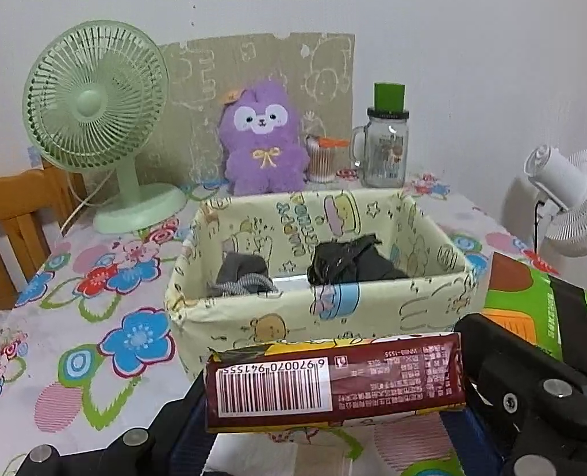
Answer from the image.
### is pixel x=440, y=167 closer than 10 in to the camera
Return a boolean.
false

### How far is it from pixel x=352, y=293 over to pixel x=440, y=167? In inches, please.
approximately 26.1 in

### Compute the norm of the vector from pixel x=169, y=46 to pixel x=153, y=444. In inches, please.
approximately 26.2 in

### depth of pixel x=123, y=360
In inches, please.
approximately 11.0 in

